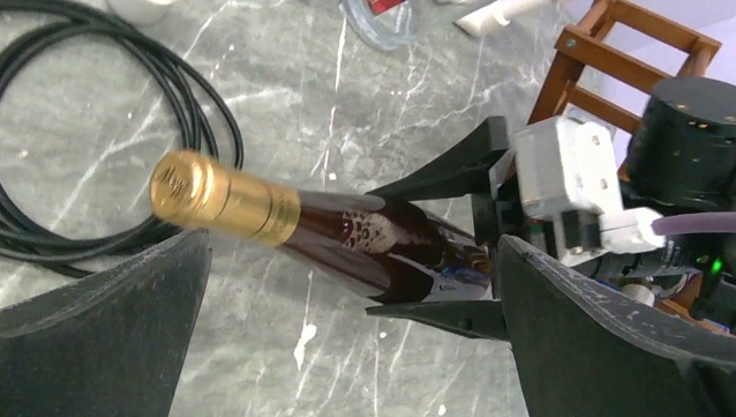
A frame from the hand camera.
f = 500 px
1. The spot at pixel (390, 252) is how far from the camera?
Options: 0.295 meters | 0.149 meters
0.295 meters
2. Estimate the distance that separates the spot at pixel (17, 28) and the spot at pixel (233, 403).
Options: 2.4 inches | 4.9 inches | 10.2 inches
10.2 inches
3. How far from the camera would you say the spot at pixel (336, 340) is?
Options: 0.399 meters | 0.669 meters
0.399 meters
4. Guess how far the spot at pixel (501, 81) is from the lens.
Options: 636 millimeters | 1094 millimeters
636 millimeters
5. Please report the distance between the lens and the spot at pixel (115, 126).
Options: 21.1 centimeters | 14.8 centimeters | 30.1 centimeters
30.1 centimeters
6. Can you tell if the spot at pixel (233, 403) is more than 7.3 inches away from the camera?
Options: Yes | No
Yes
